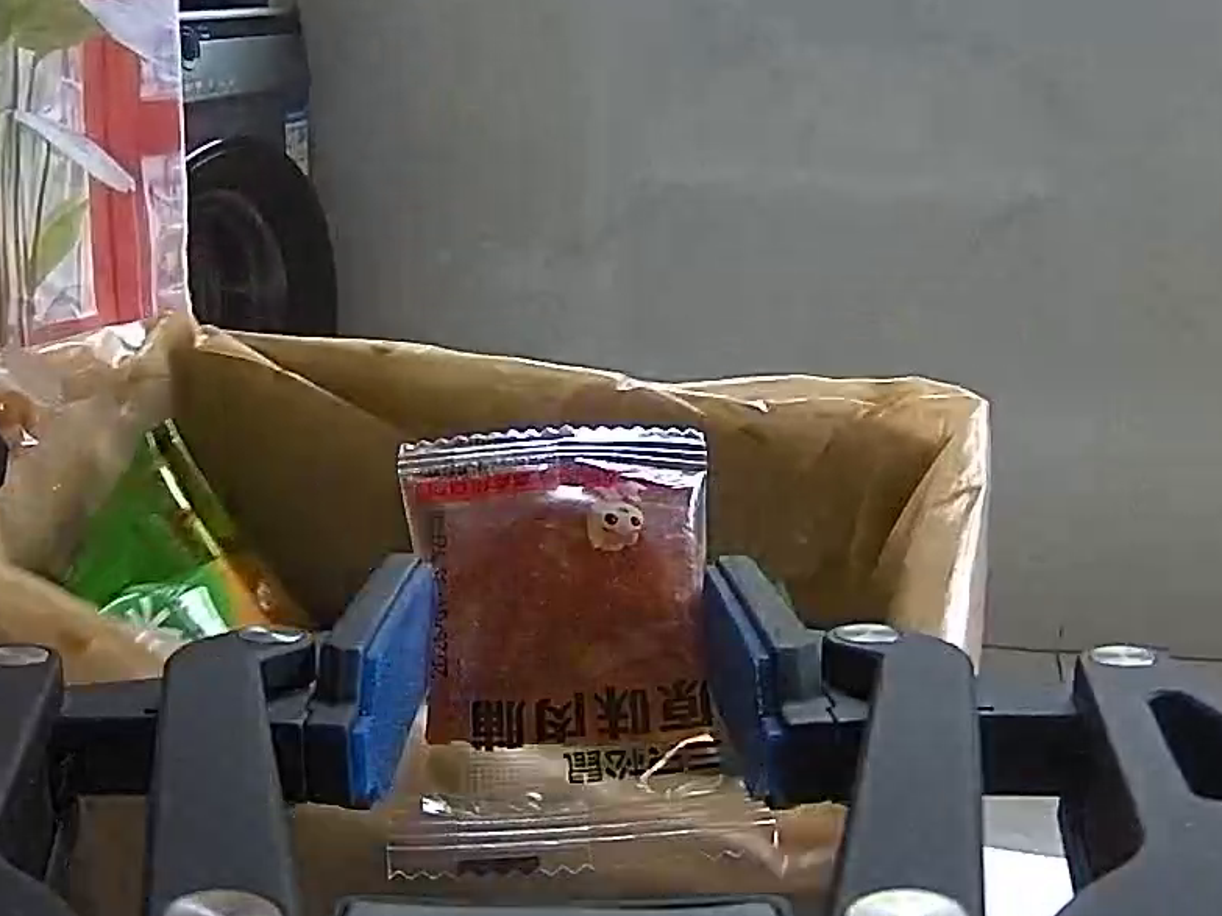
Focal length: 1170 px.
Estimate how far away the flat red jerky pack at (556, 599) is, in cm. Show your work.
True span: about 4.3 cm
Opposite edges: (552, 426), (560, 746)
Span in the image = sqrt((560 - 552)^2 + (746 - 426)^2) = 320 px
Distance = focal length * true span / span in the image = 1170 * 4.3 / 320 = 15.7 cm
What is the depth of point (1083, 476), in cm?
143.3
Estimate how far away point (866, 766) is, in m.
0.074
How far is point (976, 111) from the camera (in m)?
1.367
